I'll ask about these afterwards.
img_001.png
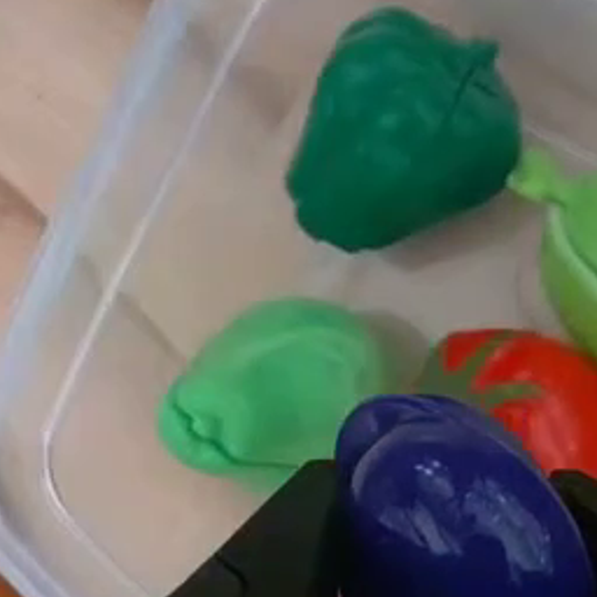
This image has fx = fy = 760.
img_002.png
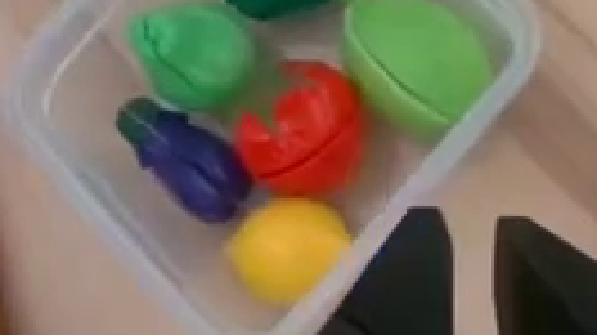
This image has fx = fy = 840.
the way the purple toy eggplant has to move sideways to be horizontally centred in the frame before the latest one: left.
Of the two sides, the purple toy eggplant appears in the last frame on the left.
